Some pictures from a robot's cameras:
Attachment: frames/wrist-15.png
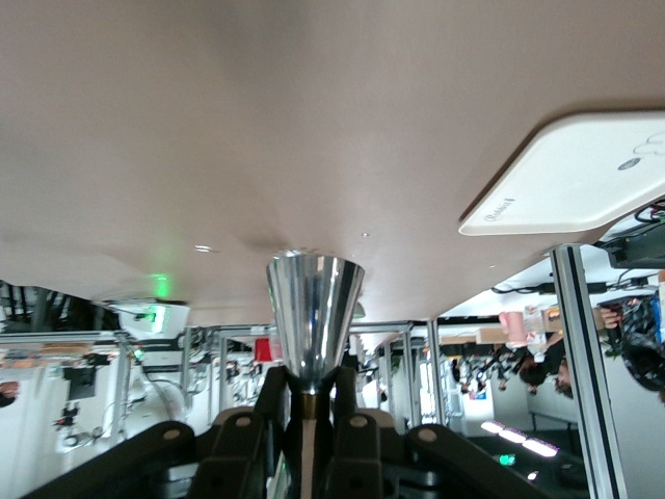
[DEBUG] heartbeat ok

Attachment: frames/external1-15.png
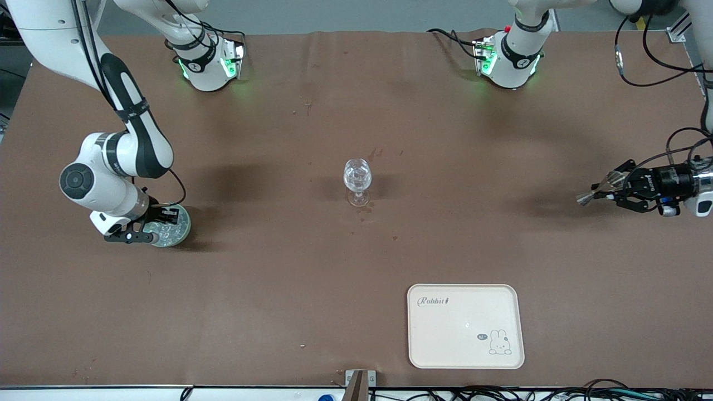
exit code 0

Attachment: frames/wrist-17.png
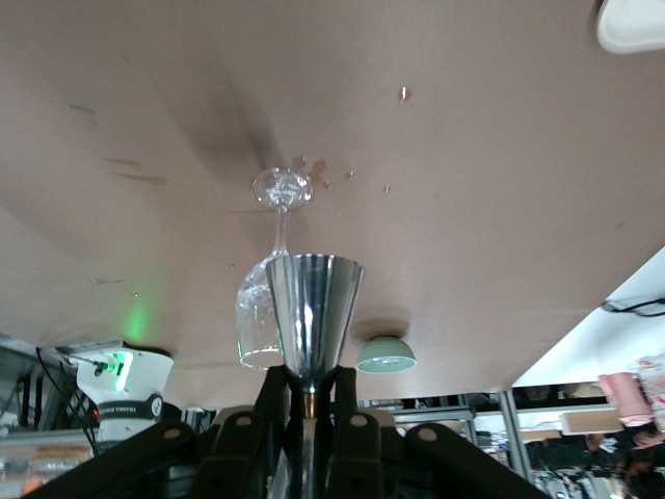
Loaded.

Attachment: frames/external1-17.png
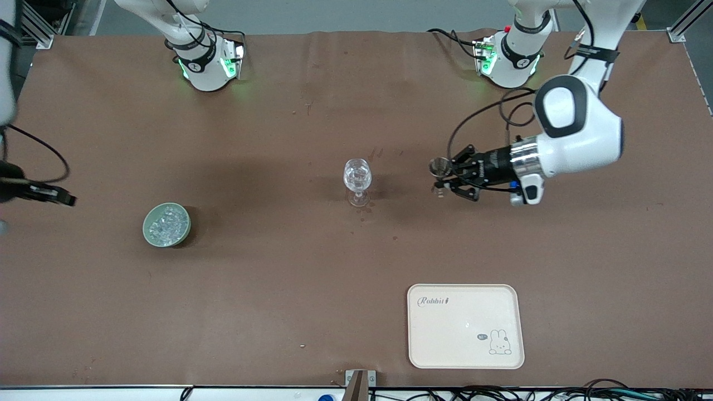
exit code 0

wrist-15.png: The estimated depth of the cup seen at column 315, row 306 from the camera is 5.6 inches.
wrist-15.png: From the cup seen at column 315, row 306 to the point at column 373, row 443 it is 2.0 inches.
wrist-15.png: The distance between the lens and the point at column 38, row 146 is 14.7 inches.
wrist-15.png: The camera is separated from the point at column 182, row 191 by 18.9 inches.
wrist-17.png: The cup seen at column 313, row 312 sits 5.6 inches from the camera.
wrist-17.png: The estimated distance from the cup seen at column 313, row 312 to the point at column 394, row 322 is 28.0 inches.
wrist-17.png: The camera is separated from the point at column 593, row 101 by 14.5 inches.
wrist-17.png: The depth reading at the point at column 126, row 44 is 11.9 inches.
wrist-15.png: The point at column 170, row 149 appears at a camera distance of 15.2 inches.
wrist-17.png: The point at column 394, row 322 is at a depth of 32.7 inches.
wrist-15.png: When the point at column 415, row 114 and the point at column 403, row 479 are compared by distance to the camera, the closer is the point at column 403, row 479.
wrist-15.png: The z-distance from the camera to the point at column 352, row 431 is 4.4 inches.
